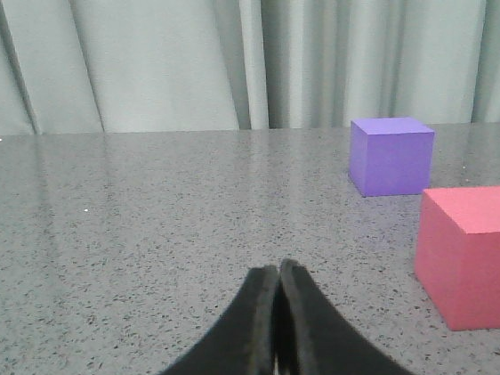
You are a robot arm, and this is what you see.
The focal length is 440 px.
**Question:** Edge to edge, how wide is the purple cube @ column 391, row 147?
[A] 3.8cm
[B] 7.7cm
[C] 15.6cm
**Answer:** B

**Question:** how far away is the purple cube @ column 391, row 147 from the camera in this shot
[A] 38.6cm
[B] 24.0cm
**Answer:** A

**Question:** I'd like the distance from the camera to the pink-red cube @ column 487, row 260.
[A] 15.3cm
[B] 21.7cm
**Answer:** B

